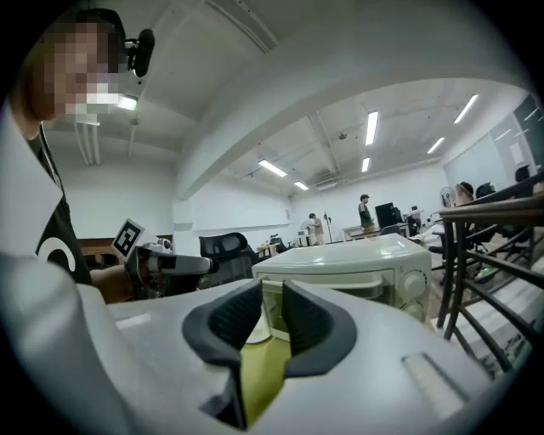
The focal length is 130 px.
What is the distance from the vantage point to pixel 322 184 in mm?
5567

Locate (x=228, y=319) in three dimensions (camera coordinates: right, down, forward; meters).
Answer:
(-0.026, 0.060, 0.062)

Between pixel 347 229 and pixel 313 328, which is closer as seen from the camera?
pixel 313 328

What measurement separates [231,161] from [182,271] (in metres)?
1.758

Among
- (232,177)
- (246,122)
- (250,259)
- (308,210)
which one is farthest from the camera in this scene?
(308,210)

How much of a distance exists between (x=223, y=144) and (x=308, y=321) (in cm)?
182.1

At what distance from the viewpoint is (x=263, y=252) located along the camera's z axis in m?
4.590

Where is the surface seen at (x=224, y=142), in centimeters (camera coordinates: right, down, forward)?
(-60.0, -95.8, 144.8)

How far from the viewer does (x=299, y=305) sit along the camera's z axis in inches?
3.23

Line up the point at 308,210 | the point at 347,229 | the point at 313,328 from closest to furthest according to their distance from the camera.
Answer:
the point at 313,328
the point at 347,229
the point at 308,210

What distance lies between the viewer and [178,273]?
153 mm

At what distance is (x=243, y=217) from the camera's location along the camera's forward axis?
4.103 metres

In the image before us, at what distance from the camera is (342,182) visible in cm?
519.0

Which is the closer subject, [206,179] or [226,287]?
[226,287]

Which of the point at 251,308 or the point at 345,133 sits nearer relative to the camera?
the point at 251,308

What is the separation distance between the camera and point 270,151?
337.5cm

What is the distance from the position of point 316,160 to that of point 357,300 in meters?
4.842

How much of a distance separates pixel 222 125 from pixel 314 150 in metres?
3.055

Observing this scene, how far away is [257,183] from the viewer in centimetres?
481.9

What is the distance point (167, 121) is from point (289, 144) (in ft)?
9.401

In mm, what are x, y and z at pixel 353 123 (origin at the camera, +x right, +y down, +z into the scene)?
(2199, -2531, 2658)

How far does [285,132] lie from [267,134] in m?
1.926

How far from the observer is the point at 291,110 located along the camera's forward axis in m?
0.989
